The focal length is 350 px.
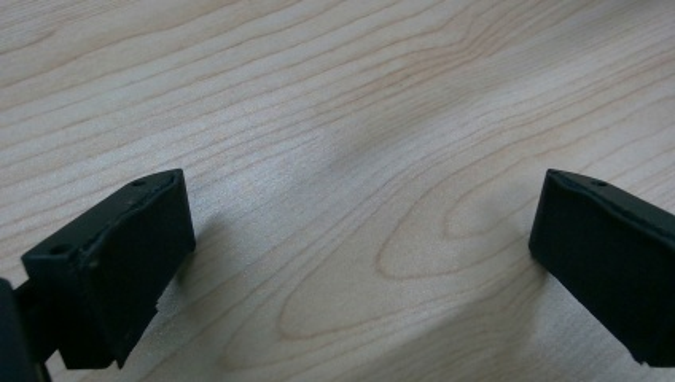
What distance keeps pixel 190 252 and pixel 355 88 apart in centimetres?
7.4

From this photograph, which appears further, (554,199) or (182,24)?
(182,24)

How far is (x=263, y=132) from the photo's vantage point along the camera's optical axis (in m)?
0.11

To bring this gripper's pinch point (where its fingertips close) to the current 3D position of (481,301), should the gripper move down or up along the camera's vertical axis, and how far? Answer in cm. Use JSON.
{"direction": "down", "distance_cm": 2.8}

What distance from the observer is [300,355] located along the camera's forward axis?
0.289ft

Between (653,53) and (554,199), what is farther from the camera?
(653,53)

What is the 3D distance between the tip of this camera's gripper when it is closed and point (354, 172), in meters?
0.01

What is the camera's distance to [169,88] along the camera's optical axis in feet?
0.39

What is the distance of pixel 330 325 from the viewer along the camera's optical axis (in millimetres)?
91

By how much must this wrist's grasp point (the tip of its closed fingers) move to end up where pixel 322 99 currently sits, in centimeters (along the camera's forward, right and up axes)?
(0.5, -1.5, 3.3)

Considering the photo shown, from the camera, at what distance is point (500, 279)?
0.315 ft

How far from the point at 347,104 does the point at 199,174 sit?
0.05 meters

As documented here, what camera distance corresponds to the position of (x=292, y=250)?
0.10 metres

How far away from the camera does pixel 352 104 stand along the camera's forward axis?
0.380 feet

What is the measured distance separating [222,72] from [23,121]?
2.59 inches

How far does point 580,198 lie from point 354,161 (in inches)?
2.34

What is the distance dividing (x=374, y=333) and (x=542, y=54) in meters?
0.11

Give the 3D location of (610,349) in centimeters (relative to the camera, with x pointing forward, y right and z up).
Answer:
(8.4, 6.7, -3.9)

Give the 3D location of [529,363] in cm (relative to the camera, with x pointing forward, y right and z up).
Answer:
(8.9, 5.0, -4.5)

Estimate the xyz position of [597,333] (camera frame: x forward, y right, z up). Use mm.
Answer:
(88, 66, -36)

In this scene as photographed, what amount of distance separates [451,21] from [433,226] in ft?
0.26

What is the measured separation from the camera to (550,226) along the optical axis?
0.264 ft

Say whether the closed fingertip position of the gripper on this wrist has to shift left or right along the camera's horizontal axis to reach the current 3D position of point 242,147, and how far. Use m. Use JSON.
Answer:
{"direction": "left", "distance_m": 0.040}

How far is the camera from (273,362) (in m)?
0.09
